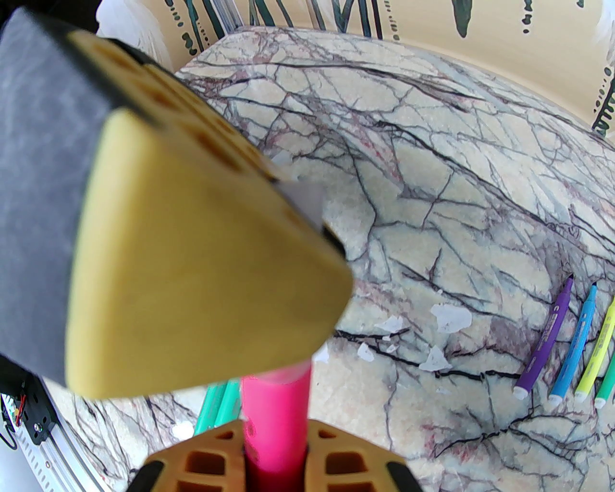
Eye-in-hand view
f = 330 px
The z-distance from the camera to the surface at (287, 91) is 405 mm.
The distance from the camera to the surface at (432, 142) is 302 mm.
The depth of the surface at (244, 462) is 65 mm.
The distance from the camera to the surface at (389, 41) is 429 mm.
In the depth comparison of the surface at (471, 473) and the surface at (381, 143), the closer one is the surface at (471, 473).
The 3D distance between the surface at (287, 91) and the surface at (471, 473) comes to 476 mm.
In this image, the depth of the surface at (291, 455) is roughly 61 mm.
